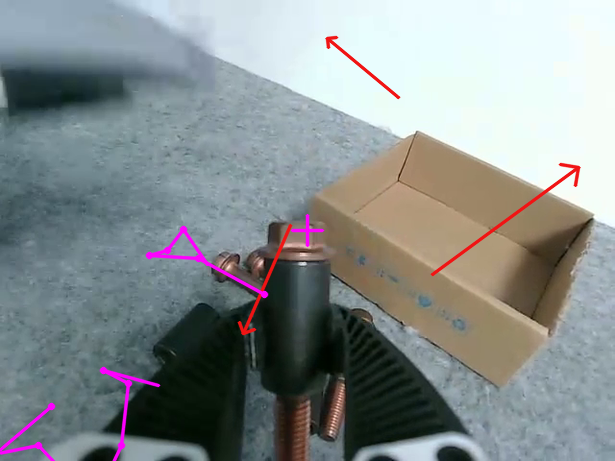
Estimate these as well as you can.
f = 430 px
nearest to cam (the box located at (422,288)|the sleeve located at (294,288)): the sleeve
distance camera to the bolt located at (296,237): 114 mm
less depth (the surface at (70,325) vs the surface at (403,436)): the surface at (403,436)
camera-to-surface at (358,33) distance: 446 mm
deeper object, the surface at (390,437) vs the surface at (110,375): the surface at (110,375)
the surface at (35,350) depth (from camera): 213 mm
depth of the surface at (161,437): 73 mm
